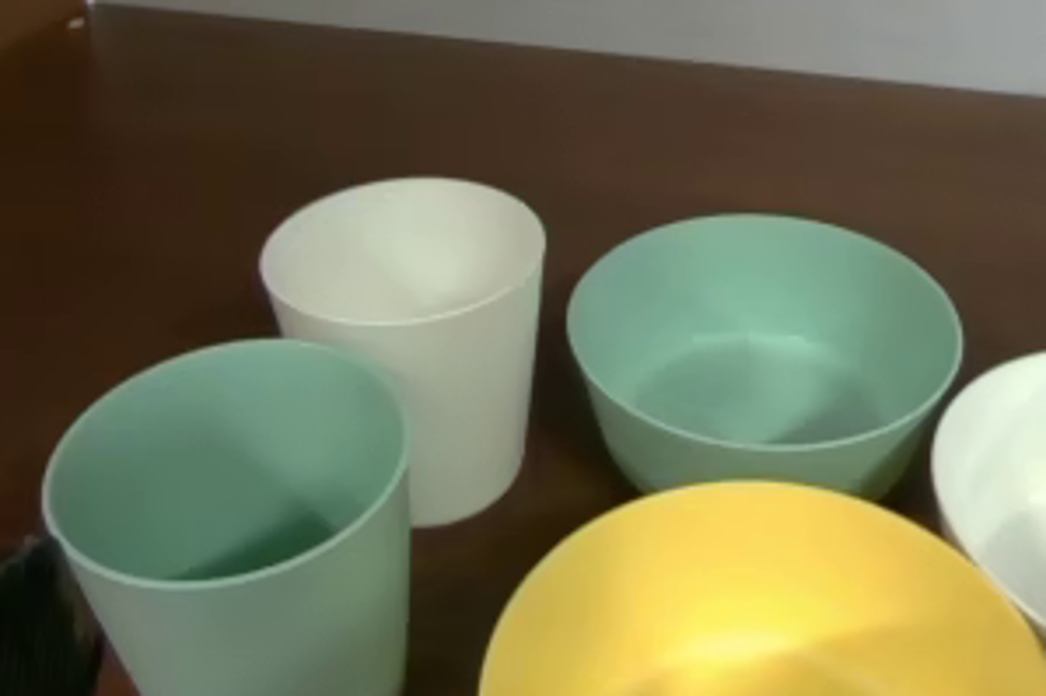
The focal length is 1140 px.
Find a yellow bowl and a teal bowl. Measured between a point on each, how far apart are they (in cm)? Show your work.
Yellow bowl: pixel (757, 662), depth: about 28.7 cm
Teal bowl: pixel (764, 330), depth: about 40.9 cm
Offset across the image: about 7.1 cm
Depth offset = 40.9 - 28.7 = 12.2 cm
Total distance = sqrt(offset across the image^2 + depth offset^2) = sqrt(7.1^2 + 12.2^2) = 14.1 cm
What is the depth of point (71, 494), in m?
0.24
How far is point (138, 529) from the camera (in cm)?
26.5
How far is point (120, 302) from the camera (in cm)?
44.0
